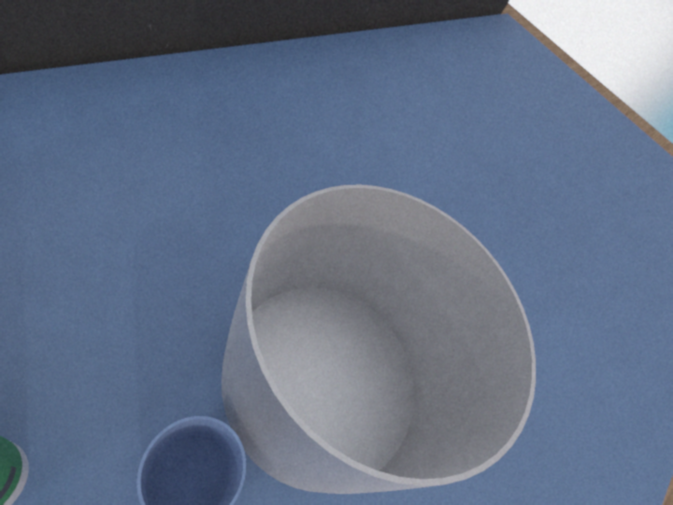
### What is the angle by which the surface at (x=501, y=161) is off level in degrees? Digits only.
0

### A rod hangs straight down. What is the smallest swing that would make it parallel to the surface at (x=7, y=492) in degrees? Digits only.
0

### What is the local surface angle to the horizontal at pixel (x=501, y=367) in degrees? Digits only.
90

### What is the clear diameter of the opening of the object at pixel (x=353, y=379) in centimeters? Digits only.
18

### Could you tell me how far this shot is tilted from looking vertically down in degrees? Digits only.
38

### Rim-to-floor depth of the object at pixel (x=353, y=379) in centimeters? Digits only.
14

